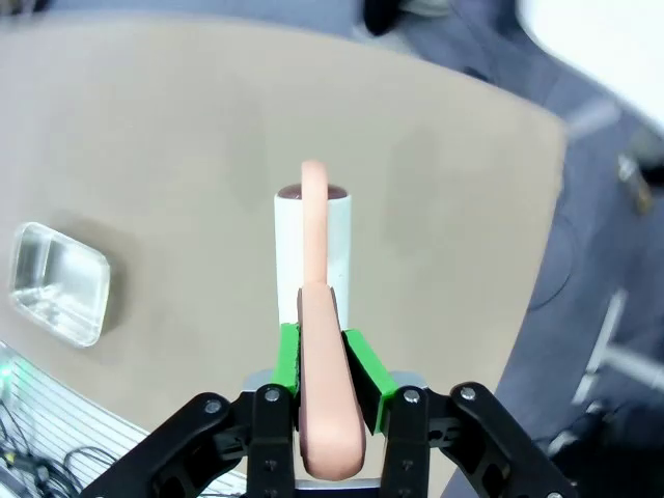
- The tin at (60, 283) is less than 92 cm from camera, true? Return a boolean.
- True
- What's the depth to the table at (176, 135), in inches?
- It's about 17.7 in away.
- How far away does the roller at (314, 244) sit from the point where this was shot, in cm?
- I'd estimate 17.3 cm.
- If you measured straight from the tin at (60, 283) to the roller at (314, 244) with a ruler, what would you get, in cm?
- It comes to 49.3 cm.
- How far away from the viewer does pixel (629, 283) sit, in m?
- About 1.184 m from the camera.
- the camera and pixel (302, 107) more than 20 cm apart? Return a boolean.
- True
